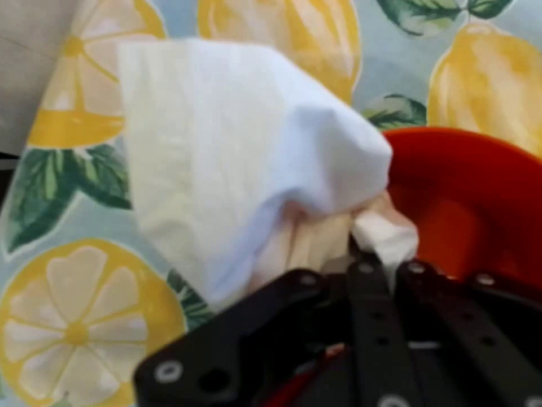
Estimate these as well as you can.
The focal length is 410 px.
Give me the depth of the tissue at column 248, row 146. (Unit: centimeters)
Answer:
Estimated at 13.8 centimeters.
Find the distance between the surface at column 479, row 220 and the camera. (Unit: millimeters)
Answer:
Approximately 193 millimeters.
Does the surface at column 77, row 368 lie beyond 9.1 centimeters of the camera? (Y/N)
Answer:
Y
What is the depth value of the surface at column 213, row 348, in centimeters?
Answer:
Roughly 9.3 centimeters.
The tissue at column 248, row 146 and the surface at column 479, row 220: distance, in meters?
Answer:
That's roughly 0.124 meters.
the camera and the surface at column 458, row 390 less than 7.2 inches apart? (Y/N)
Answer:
Y
